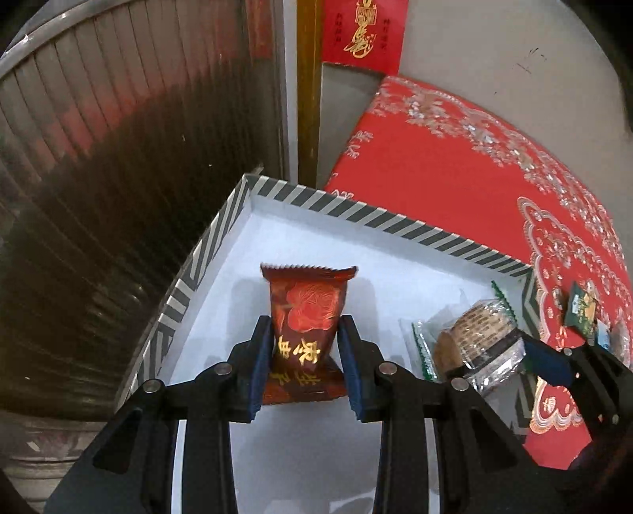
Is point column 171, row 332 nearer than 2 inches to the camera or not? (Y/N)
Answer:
N
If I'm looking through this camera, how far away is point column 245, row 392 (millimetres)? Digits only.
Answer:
70
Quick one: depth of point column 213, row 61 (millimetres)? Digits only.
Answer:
241
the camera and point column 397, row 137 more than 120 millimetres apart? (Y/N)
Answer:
Y
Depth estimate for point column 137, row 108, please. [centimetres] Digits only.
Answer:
17.9
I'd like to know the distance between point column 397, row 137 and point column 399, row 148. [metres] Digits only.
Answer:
0.026
